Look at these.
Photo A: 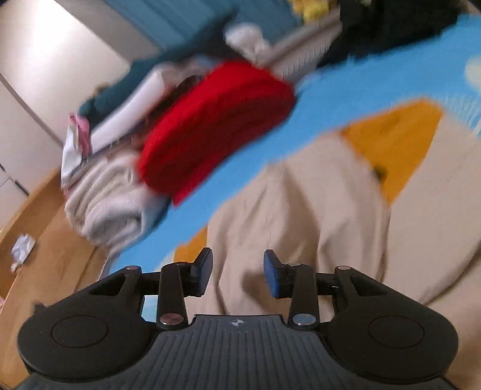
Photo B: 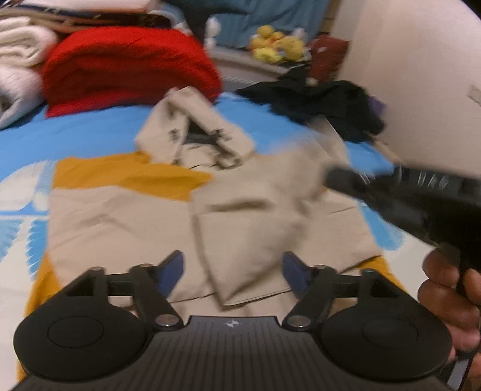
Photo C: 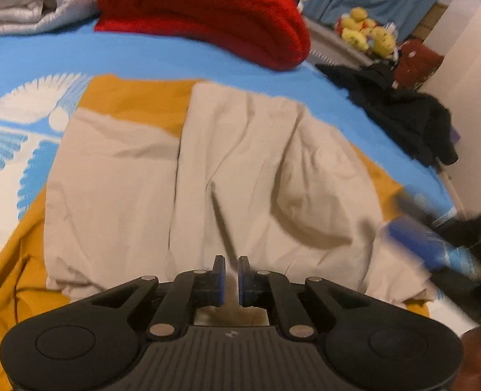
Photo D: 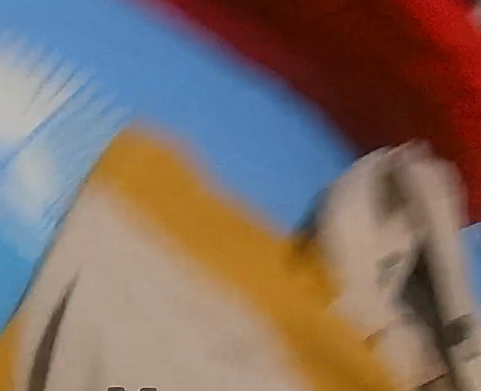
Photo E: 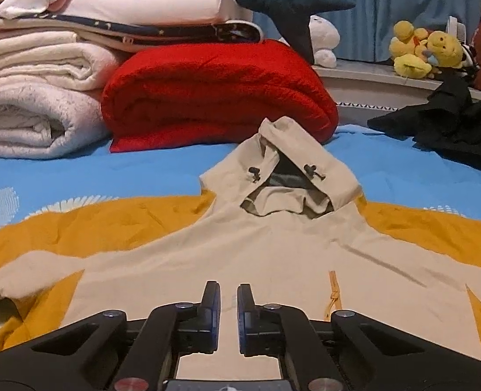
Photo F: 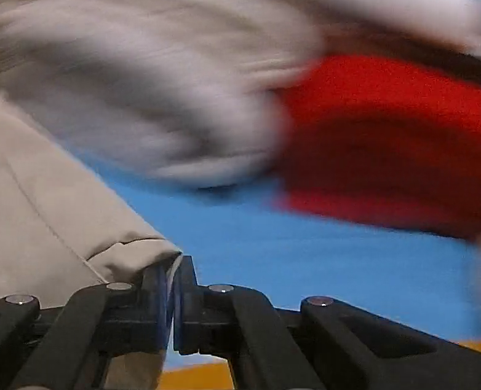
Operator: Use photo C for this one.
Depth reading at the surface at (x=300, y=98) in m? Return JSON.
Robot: {"estimate_m": 0.504}
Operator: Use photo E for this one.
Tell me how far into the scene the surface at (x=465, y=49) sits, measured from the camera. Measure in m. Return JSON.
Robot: {"estimate_m": 1.130}
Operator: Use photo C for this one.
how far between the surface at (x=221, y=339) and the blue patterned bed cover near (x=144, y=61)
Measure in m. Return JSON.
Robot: {"estimate_m": 0.447}
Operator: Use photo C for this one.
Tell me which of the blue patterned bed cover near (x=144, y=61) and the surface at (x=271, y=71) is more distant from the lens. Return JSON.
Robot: {"estimate": "surface at (x=271, y=71)"}
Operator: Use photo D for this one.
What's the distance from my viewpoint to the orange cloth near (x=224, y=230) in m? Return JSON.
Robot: {"estimate_m": 0.368}
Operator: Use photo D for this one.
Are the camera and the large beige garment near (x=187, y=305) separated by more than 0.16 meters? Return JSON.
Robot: {"estimate": true}
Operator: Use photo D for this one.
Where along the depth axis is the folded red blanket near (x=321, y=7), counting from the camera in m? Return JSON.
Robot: {"estimate_m": 0.596}
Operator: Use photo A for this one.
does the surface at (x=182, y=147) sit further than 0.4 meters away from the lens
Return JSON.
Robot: {"estimate": true}
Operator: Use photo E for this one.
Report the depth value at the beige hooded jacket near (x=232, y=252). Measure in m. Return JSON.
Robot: {"estimate_m": 0.408}
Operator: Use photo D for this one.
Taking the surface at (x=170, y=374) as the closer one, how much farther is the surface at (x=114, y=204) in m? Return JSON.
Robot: {"estimate_m": 0.058}
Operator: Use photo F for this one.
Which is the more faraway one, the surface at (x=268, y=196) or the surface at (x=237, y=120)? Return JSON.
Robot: {"estimate": "surface at (x=268, y=196)"}
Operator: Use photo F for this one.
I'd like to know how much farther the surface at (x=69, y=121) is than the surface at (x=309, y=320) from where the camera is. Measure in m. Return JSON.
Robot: {"estimate_m": 0.659}
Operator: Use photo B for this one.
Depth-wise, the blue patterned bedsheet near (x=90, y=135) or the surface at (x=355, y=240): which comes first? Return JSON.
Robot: {"estimate": "surface at (x=355, y=240)"}
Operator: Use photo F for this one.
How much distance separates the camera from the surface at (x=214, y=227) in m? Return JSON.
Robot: {"estimate_m": 0.653}
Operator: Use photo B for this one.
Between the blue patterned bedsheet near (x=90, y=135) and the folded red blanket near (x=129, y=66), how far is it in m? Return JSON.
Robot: {"estimate_m": 0.217}
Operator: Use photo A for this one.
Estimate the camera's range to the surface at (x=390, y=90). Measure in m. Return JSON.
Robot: {"estimate_m": 0.380}
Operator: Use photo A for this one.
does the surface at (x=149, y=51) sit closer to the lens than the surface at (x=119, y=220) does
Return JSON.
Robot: {"estimate": false}
